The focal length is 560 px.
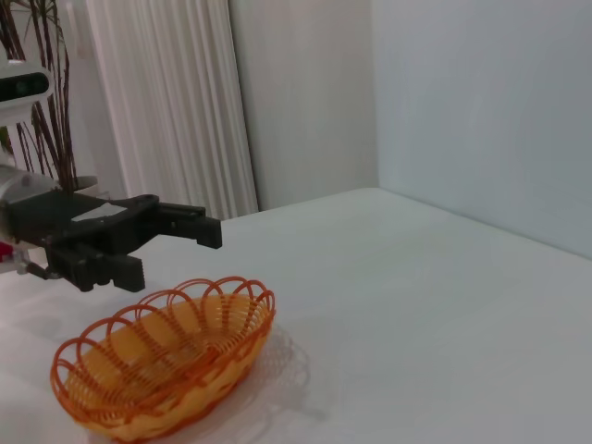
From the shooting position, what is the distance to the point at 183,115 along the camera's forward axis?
6.151 feet

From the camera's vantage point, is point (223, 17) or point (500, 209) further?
point (223, 17)

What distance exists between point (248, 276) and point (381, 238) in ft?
0.543

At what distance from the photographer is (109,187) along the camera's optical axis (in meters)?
1.964

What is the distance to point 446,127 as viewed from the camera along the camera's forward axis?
68.7 cm

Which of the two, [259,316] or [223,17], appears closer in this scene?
[259,316]

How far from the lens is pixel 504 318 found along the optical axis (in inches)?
17.56

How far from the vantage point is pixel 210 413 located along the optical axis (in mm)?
372

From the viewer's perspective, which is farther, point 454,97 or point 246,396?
point 454,97

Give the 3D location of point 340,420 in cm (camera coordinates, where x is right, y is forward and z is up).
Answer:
(2.4, 35.0, -12.3)

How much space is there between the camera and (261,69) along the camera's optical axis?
176.4cm

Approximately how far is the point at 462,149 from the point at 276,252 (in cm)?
25.3

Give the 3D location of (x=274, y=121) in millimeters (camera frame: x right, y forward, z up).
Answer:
(-87, 1765, 320)

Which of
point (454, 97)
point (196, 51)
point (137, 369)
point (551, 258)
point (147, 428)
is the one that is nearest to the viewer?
point (147, 428)

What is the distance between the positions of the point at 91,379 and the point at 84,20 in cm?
163.3

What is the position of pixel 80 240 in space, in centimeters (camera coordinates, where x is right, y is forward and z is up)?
(-13.4, 34.0, -1.0)

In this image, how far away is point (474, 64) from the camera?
24.50 inches

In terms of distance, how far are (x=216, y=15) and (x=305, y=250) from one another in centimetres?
141.9

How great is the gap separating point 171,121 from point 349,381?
1.609 meters

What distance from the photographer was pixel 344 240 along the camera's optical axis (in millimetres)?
657

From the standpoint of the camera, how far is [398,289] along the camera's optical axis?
20.39 inches

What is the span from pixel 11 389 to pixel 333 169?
1.107 meters

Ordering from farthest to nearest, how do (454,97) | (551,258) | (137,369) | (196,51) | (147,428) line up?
(196,51) > (454,97) > (551,258) > (137,369) > (147,428)
